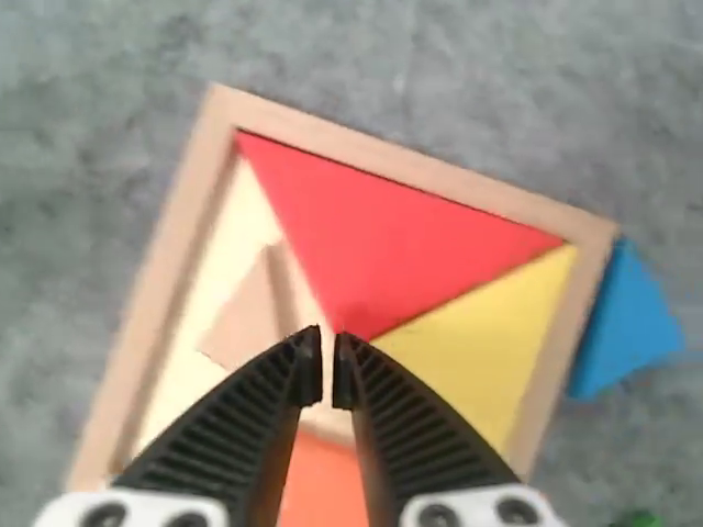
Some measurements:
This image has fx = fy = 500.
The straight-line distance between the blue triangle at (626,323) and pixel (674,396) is 3 cm.
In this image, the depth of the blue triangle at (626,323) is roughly 14 cm.
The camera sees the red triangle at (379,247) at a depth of 14 cm.
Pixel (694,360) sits 15 cm from the camera.
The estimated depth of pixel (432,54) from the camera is 15 cm.
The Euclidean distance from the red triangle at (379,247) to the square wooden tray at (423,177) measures 2 cm.
